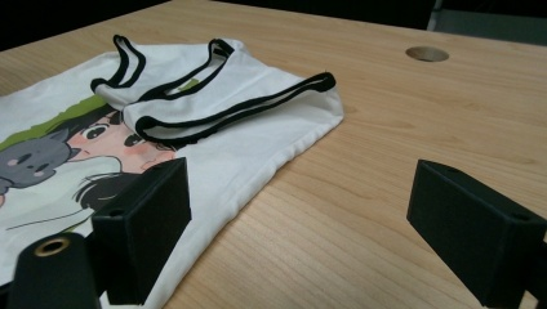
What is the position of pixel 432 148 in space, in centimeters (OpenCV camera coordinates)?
(12.4, -0.4, 21.6)

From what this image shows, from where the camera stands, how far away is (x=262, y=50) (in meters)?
0.381

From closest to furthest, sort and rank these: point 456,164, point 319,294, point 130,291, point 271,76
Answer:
point 130,291
point 319,294
point 456,164
point 271,76

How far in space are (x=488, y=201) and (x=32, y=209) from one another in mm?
248

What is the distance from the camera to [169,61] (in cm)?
35.3

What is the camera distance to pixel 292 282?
14.5 cm

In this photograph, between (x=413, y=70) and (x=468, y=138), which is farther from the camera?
(x=413, y=70)

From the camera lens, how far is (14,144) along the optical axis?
24.3 cm

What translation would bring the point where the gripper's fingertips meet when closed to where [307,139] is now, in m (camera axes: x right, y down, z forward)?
(0.019, -0.018, 0.111)

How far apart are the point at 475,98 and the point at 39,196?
0.375m

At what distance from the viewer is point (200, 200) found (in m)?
0.184

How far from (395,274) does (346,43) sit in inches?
12.89

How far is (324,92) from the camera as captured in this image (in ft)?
0.785

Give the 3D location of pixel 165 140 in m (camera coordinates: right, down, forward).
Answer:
(-0.088, -0.011, 0.229)

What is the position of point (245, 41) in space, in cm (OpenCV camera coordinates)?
(-4.0, -16.5, 41.0)

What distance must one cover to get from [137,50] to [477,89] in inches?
16.21

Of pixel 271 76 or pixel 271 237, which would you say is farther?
pixel 271 76

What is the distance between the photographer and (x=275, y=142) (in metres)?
0.224

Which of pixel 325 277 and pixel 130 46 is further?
pixel 130 46

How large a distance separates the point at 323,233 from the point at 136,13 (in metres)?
0.608

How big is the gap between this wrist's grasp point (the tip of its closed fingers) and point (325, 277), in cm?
6.9

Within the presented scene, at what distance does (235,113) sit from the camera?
250 millimetres

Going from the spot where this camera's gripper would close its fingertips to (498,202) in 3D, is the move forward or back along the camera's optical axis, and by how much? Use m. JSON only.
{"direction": "back", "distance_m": 0.044}

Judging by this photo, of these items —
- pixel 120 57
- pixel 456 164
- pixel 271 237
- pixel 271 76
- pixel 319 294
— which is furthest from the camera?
pixel 120 57

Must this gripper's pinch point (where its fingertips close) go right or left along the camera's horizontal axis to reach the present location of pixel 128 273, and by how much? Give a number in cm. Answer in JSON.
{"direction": "left", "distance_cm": 4.3}

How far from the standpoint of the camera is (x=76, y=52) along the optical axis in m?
0.418

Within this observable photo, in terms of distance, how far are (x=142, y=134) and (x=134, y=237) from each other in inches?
6.88
